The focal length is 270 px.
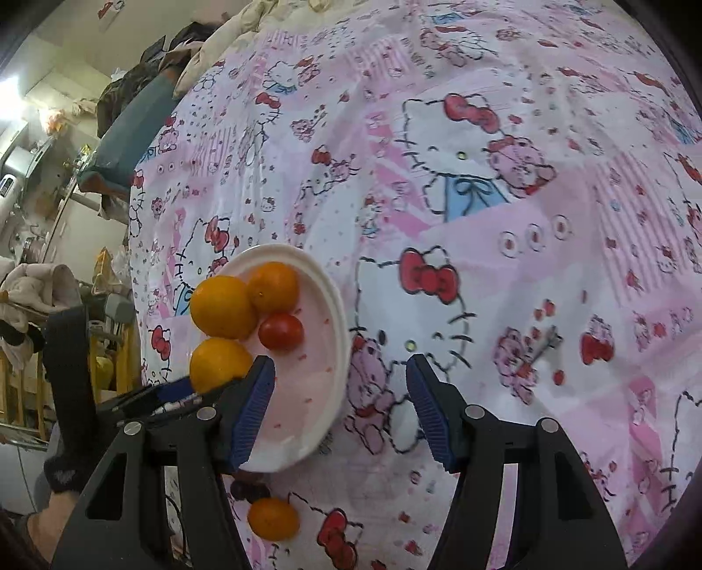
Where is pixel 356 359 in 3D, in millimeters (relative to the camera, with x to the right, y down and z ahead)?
(11, 46, 180)

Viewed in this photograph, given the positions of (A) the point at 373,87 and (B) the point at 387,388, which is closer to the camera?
(B) the point at 387,388

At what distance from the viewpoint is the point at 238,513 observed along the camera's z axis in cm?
19.1

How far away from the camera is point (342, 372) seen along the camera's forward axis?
167mm

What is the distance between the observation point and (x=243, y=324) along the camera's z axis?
22.5 centimetres

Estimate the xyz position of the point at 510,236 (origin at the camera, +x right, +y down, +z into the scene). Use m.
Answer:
(0.113, -0.037, 0.150)

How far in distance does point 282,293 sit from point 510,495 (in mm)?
220

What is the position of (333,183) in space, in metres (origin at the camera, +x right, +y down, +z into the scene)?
(-0.006, -0.103, 0.243)

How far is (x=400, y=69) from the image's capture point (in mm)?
232

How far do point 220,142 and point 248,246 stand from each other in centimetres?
23.6

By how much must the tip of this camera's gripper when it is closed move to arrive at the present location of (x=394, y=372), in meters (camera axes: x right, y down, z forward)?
(0.034, 0.015, 0.039)

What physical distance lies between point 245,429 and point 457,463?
6.7 cm

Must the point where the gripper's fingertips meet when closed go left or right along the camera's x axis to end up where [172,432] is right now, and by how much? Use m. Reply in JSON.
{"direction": "left", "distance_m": 0.055}

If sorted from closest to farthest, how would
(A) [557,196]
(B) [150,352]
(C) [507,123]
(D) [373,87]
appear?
(A) [557,196], (C) [507,123], (D) [373,87], (B) [150,352]

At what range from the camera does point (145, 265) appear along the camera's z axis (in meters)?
0.405

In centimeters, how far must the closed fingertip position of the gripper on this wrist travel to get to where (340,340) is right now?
4.8

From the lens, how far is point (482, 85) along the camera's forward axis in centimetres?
17.4

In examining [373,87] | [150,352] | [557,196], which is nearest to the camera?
[557,196]

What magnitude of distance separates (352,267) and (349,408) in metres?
0.103

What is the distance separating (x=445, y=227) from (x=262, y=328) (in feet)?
0.521

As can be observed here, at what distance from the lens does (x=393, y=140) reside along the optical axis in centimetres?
20.8

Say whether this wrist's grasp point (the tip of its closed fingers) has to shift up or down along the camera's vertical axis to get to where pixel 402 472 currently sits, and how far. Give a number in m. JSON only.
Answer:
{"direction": "down", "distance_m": 0.083}

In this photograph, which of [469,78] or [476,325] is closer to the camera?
[476,325]

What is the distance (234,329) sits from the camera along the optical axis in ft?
0.731

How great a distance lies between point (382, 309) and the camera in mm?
181

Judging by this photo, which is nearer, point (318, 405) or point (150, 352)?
point (318, 405)

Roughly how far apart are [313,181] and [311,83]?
20.3 centimetres
